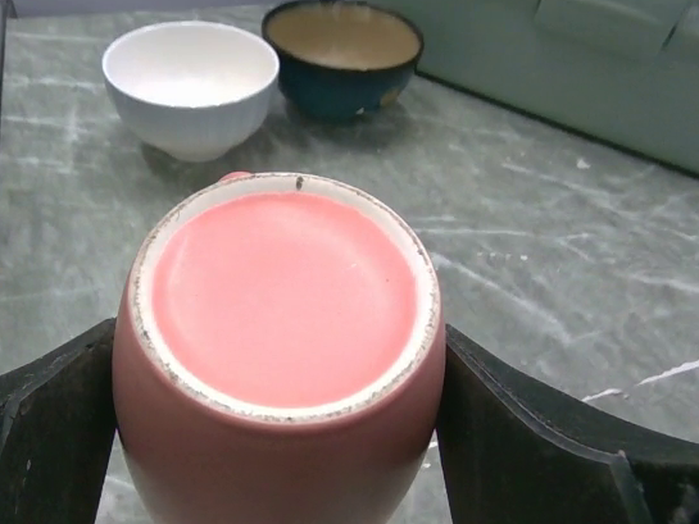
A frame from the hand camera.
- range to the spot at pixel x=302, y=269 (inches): 4
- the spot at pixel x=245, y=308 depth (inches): 4
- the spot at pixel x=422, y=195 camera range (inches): 16
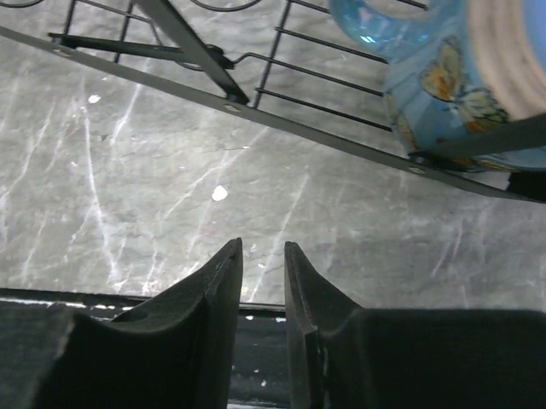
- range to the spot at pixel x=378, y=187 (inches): 9
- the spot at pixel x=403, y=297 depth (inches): 9
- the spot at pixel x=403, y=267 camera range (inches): 9
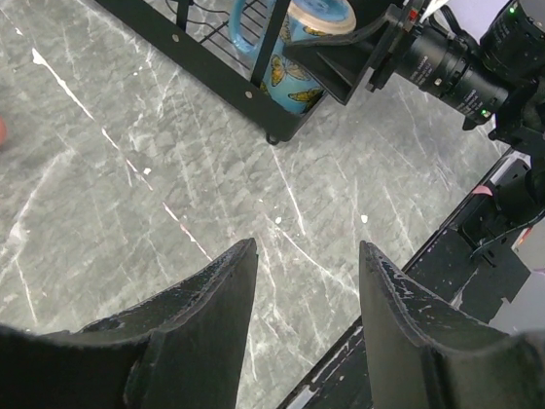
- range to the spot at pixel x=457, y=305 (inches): 19
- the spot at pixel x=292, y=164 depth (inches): 19
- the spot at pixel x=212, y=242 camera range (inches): 17
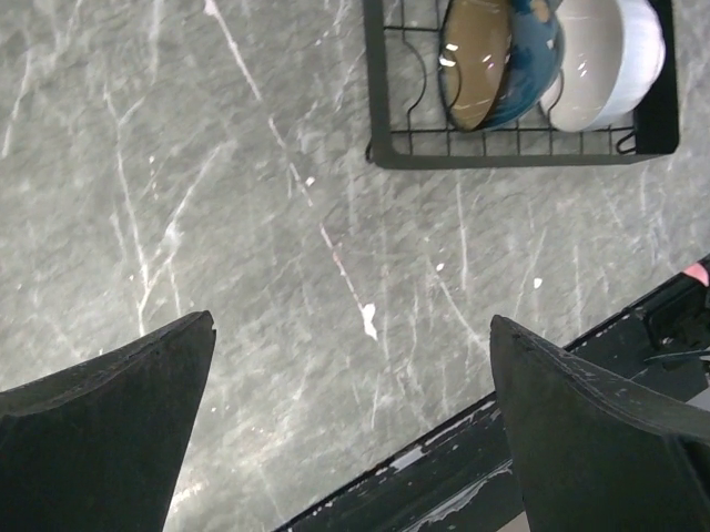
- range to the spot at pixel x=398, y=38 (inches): 17
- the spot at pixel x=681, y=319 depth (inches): 20
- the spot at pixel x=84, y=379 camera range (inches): 4
